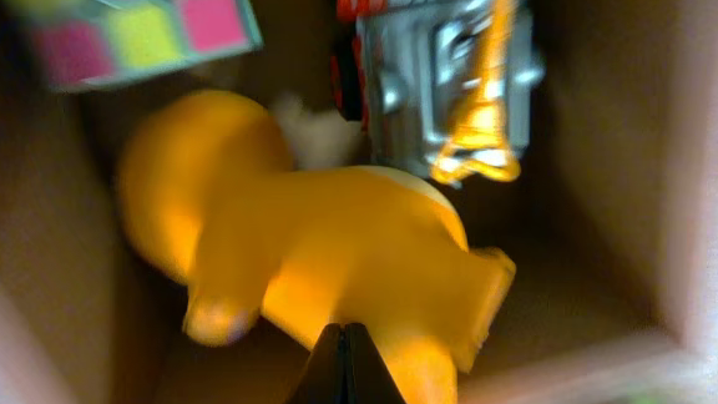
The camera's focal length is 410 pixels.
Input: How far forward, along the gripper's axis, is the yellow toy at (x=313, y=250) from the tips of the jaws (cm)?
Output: Around 1.4 centimeters
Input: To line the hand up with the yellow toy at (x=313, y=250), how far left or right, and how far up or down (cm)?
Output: Left 0.8 centimeters; up 1.7 centimeters
